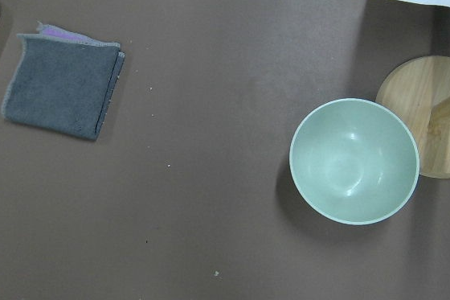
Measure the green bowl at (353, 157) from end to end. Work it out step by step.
Actual span ≈ 13.3 cm
Endpoints: (308, 115), (400, 208)
Span in the image = √((400 − 308)² + (208 − 115)²) = 131 px
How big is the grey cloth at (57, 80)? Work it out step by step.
Actual span ≈ 12.4 cm
Endpoints: (16, 71), (111, 93)
Span in the image = √((111 − 16)² + (93 − 71)²) = 98 px
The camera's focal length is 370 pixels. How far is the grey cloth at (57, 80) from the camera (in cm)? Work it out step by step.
Distance from the camera = focal length × actual span ÷ span in the image = 370 × 12.4 ÷ 98 = 46.8 cm
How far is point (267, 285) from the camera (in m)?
0.42
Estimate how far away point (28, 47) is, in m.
0.47
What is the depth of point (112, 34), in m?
0.48
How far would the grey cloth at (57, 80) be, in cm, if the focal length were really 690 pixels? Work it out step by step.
Distance from the camera = focal length × actual span ÷ span in the image = 690 × 12.4 ÷ 98 = 87.3 cm
